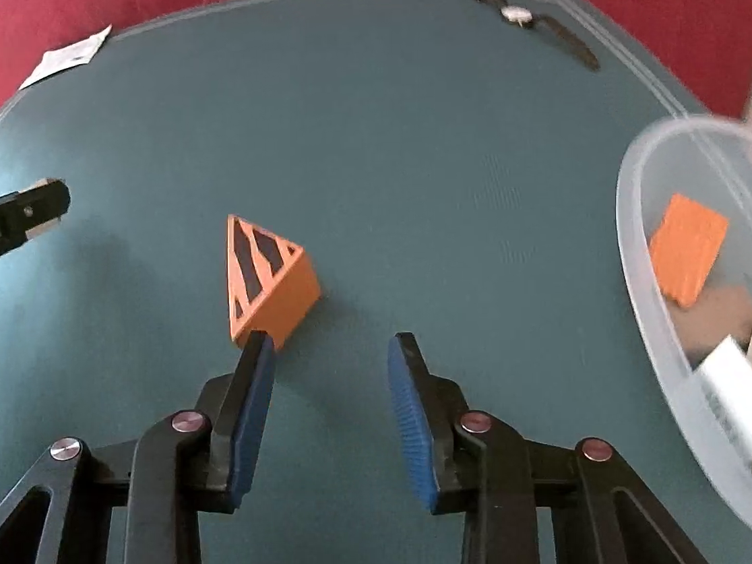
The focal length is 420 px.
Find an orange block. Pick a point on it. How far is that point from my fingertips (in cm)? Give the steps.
Where the fingertips would meet: pixel (329, 351), depth ~ 12.9 cm
Orange block: pixel (272, 277), depth ~ 14.4 cm
Forward = object depth - fingertip depth = 14.4 - 12.9 = 1.5 cm
Right of the fingertips ~ -2.0 cm
Down from the fingertips ~ -2.2 cm
Total distance = sqrt(forward**2 + right**2 + down**2) = sqrt(1.5**2 + (-2.0)**2 + (-2.2)**2) = 3.3 cm
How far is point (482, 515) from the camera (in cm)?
5.0
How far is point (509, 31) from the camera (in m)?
0.316
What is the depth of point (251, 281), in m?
0.145
